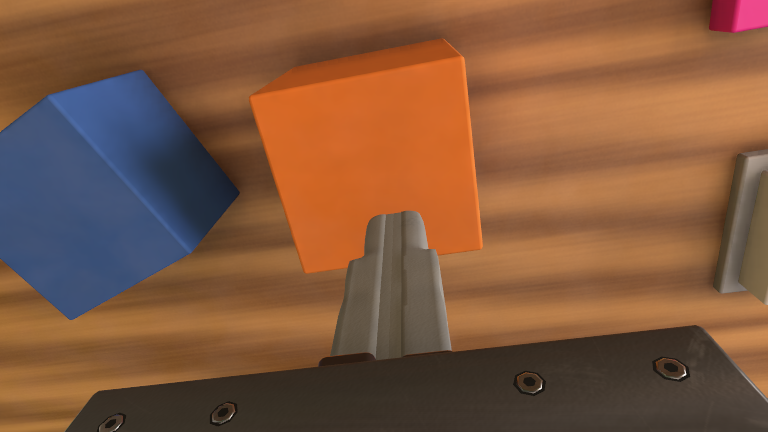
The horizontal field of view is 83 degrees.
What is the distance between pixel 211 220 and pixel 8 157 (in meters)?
0.101

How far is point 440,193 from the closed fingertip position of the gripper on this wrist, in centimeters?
5.2

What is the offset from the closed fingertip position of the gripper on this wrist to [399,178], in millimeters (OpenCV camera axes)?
(2, -25, 41)

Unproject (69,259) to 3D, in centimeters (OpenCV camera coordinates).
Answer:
(-17.7, 2.4, 24.3)

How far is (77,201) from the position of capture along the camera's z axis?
0.744 feet

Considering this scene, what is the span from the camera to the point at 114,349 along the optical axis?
1.270 ft

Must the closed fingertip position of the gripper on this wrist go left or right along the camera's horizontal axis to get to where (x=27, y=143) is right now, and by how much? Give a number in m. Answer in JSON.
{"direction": "left", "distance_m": 0.181}

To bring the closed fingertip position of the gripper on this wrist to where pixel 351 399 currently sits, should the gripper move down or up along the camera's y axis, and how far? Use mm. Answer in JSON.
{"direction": "down", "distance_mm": 23}

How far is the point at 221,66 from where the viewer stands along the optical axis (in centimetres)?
27.4

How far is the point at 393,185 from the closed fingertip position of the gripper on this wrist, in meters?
0.048

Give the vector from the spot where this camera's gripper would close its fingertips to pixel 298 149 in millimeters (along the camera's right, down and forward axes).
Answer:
(-45, -38, 36)

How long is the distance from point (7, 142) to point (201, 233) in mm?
100

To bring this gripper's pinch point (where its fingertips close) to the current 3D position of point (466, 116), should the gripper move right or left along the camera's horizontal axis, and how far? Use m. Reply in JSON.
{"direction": "right", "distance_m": 0.031}

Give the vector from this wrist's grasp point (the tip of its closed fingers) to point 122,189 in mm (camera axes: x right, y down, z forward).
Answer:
(-140, -21, 58)

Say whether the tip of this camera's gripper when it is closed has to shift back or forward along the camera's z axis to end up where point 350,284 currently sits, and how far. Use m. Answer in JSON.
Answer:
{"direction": "back", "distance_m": 0.042}

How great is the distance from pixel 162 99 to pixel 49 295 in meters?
0.136

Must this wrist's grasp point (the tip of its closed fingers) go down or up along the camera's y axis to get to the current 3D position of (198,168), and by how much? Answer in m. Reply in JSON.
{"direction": "up", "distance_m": 0.038}

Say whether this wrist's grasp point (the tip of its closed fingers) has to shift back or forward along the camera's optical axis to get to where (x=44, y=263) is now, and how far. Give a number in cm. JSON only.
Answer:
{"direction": "forward", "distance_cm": 8.1}

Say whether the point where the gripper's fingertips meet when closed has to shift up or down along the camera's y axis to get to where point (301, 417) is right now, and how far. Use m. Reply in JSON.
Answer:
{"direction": "down", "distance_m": 0.025}

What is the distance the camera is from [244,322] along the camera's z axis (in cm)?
36.8
